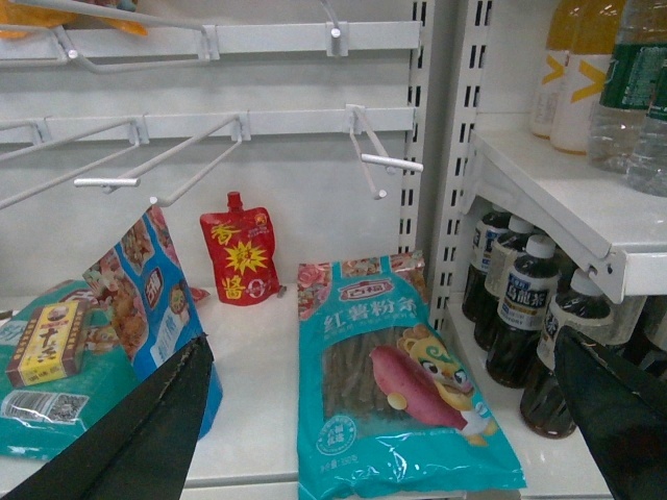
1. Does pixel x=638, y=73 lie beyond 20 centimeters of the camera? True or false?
True
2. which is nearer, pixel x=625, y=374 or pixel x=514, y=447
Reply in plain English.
Pixel x=625, y=374, I think.
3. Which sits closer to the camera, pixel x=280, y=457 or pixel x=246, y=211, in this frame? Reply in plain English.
Pixel x=280, y=457, I think.
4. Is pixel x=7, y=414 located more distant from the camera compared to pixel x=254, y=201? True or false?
False
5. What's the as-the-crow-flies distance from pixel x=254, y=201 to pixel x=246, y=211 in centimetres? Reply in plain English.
I get 4.1 centimeters.
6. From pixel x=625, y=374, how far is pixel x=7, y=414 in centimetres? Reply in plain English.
Roughly 50.1 centimeters in a straight line.
